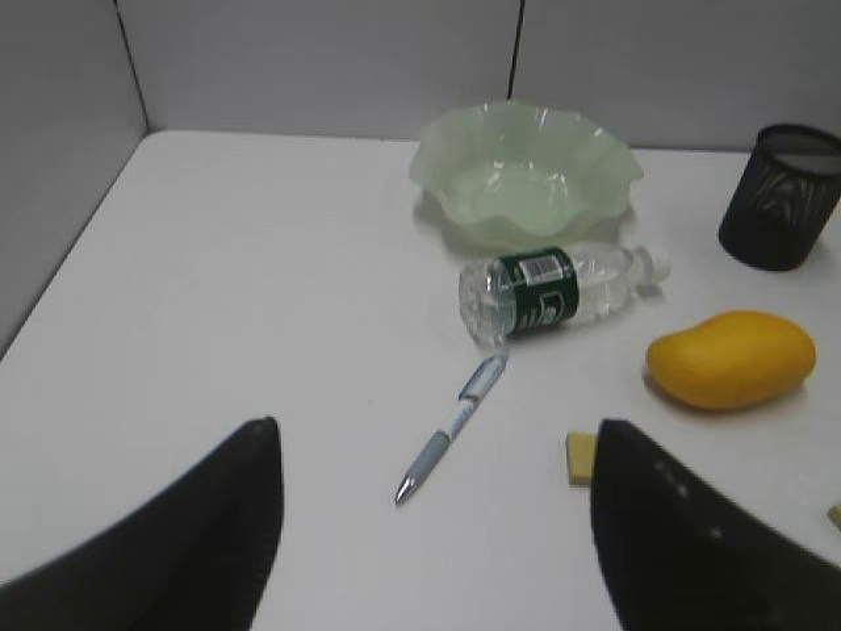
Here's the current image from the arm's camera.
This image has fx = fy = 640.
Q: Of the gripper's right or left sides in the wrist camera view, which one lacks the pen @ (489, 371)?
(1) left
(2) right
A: 1
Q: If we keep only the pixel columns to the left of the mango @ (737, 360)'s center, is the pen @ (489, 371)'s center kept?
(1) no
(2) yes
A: 2
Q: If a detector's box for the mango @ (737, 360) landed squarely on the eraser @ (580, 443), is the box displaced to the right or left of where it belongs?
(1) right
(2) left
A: 2
